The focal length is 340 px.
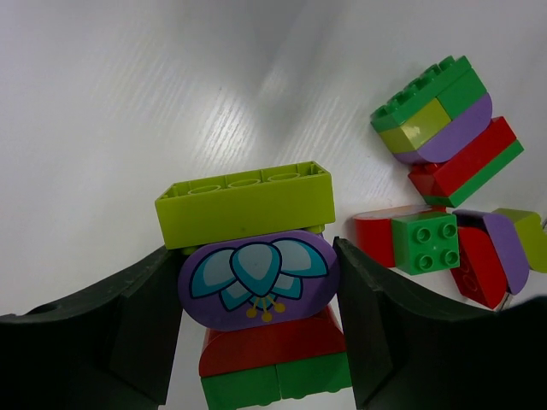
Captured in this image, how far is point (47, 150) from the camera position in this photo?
209mm

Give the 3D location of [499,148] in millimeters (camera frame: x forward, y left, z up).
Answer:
(220, -148, 38)

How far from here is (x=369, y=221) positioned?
0.213 m

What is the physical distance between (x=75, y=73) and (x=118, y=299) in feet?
0.611

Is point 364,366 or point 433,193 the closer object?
point 364,366

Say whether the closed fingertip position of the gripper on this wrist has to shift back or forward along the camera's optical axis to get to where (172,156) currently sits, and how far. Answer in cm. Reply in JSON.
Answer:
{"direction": "forward", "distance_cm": 7.1}

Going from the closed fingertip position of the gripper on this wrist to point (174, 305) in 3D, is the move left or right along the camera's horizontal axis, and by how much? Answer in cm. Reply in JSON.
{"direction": "left", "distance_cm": 3.1}

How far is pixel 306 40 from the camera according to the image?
22.7 cm

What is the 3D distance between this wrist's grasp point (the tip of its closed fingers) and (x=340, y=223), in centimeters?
10.4

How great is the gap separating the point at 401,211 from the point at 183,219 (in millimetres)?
160

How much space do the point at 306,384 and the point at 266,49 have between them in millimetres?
199

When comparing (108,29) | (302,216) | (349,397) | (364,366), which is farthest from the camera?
(349,397)

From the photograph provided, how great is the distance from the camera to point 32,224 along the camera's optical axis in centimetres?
21.1

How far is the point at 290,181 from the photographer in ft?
0.392

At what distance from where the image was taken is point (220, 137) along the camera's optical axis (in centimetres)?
22.3

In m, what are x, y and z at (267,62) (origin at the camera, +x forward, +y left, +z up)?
(0.224, 0.006, 0.096)

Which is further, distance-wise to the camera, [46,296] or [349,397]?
[349,397]

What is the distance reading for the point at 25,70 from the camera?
0.204 m

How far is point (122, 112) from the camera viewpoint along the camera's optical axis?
0.214 m

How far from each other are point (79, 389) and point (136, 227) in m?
0.163

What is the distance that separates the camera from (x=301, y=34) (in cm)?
22.6

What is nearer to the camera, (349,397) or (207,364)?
(207,364)

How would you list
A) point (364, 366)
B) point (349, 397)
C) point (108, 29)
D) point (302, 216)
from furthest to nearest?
point (349, 397) → point (108, 29) → point (302, 216) → point (364, 366)

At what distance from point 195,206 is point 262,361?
66 millimetres

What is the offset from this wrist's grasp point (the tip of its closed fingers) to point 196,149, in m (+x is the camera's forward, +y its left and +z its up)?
(0.073, 0.047, 0.055)

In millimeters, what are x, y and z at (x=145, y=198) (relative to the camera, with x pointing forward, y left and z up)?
(219, 86, 5)

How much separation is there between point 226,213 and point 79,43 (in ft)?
0.565
